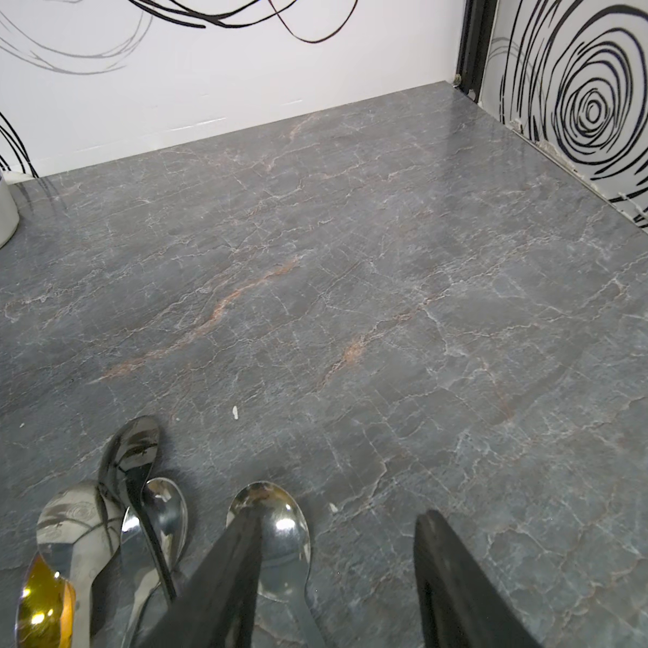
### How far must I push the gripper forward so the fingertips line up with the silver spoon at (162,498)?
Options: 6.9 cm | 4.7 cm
6.9 cm

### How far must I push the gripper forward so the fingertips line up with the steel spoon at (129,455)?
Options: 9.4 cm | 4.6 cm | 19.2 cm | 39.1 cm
9.4 cm

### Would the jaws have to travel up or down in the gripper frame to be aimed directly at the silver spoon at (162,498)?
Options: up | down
down

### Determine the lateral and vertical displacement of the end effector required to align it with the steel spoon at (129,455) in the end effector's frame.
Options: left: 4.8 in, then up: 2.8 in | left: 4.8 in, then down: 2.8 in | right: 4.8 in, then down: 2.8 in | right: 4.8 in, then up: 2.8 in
left: 4.8 in, then down: 2.8 in

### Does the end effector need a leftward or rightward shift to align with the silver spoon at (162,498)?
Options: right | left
left

